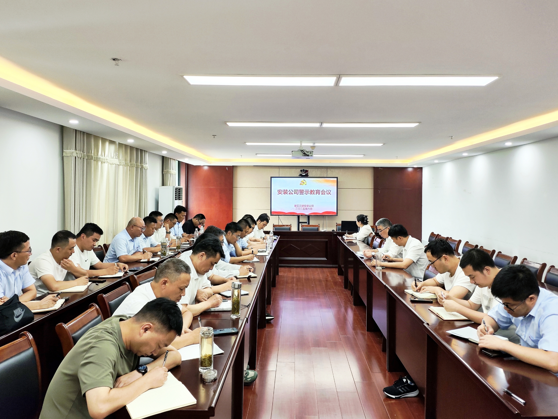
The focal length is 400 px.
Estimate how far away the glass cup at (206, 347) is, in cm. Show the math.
Edges: (204, 326), (203, 372)
Physical size ≈ 20.5 cm
Apparent size = √((204 − 203)² + (372 − 326)²) = 46 px
Distance = focal length × physical size / apparent size = 400 × 20.5 / 46 = 178.3 cm
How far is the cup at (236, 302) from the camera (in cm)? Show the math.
Edges: (236, 281), (235, 319)
Physical size ≈ 25.2 cm
Apparent size = √((236 − 235)² + (319 − 281)²) = 38 px
Distance = focal length × physical size / apparent size = 400 × 25.2 / 38 = 265.3 cm
